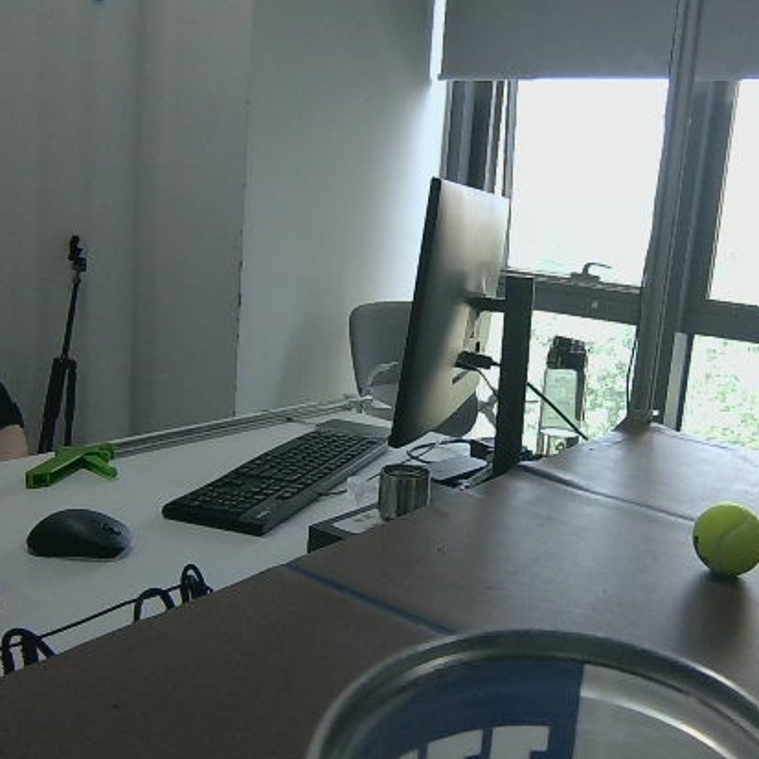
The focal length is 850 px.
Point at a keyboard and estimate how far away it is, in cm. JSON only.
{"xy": [272, 475], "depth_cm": 123.0}
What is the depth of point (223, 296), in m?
2.266
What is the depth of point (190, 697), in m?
0.533
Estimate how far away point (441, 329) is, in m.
1.079
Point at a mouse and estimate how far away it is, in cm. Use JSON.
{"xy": [79, 535], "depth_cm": 95.0}
